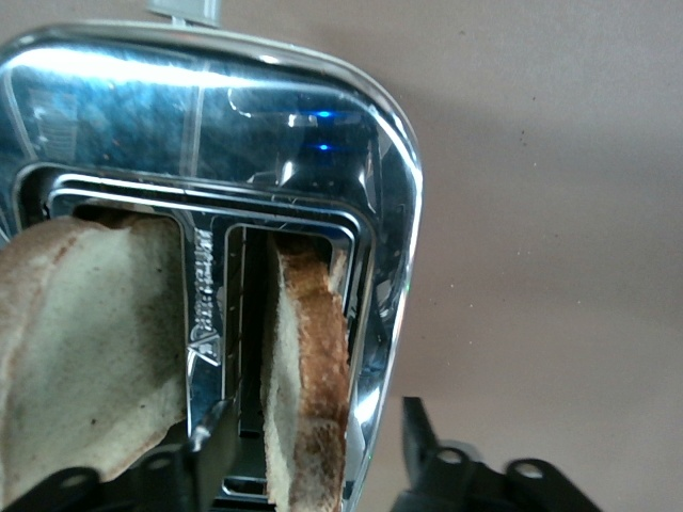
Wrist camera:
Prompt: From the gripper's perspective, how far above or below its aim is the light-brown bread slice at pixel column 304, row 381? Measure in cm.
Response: 3.2 cm up

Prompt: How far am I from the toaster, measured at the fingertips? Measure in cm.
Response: 10.9 cm

